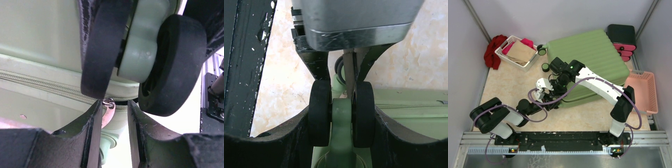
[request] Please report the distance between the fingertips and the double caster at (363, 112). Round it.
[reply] 5cm
